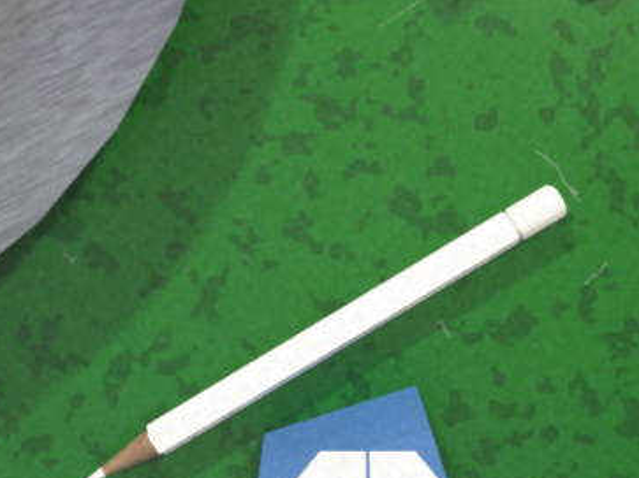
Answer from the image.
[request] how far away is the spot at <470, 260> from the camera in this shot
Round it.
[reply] Its depth is about 20 cm.
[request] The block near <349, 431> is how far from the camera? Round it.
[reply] Around 20 cm.
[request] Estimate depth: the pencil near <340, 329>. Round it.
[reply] It's 21 cm away.
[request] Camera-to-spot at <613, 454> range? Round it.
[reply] The spot at <613, 454> sits about 22 cm away.
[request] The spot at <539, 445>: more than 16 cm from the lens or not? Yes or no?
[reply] yes
